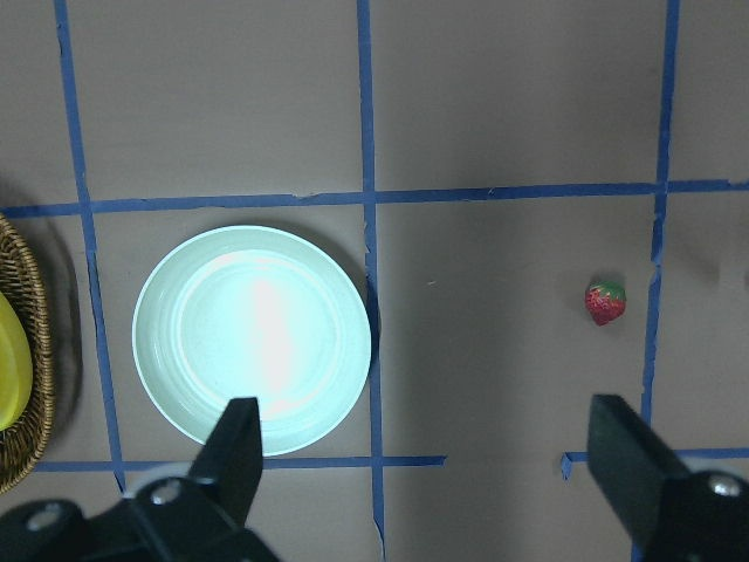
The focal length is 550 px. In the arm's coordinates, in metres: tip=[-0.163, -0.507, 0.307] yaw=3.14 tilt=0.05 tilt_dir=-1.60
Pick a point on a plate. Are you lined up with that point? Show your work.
Plate: pixel (248, 310)
Spot straight below the gripper: (405, 267)
Offset right in the picture ~ -0.133 m
Offset up in the picture ~ -0.034 m
Picture right, in the arm's axes = (cos(yaw), sin(yaw)) = (cos(3.14), sin(3.14)) = (-1.000, 0.002)
Picture up, in the arm's axes = (-sin(yaw), cos(yaw)) = (-0.002, -1.000)
Move = offset right * picture right + offset up * picture up = -0.133 * (-1.000, 0.002) + (-0.034) * (-0.002, -1.000) = (0.133, 0.034) m
New position = tip + move = (-0.163, -0.507) + (0.133, 0.034) = (-0.030, -0.473) m
Length of the move = sqrt(0.133**2 + 0.034**2) = 0.137 m
Lined up (within 0.02 m)? 0.137 >= 0.02, so no
